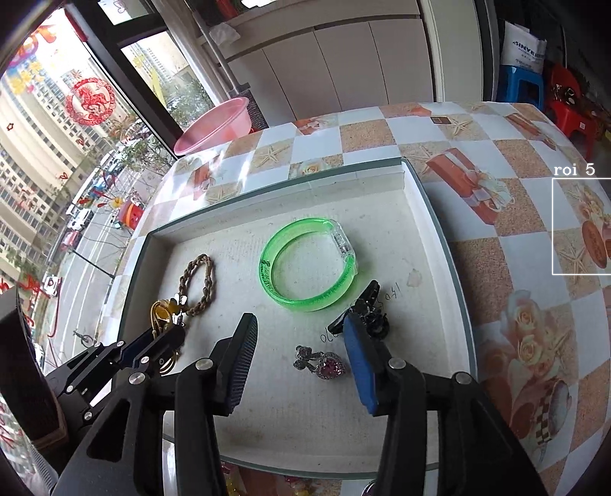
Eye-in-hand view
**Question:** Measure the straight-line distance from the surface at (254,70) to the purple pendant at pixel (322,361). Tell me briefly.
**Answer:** About 141.9 cm.

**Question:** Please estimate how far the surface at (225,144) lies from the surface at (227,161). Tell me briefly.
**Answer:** 7.4 cm or so.

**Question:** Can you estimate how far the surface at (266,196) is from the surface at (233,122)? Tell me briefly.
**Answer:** Just about 75.4 cm.

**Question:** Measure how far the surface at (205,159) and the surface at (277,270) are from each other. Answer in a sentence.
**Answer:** They're about 29.1 cm apart.

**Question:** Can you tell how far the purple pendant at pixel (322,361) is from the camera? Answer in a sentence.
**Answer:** The purple pendant at pixel (322,361) sits about 13.4 cm away.

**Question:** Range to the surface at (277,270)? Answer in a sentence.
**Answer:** It's 18.9 cm away.

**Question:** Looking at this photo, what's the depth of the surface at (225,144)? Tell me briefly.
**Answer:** Somewhere near 36.9 cm.

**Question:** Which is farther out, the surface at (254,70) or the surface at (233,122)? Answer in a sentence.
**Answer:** It would be the surface at (254,70).

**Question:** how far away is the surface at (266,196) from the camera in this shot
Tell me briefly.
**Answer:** About 20.4 cm from the camera.

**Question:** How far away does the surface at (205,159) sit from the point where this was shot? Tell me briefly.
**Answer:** Close to 36.1 cm.

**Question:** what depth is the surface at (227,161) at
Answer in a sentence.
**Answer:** That's 32.7 cm.

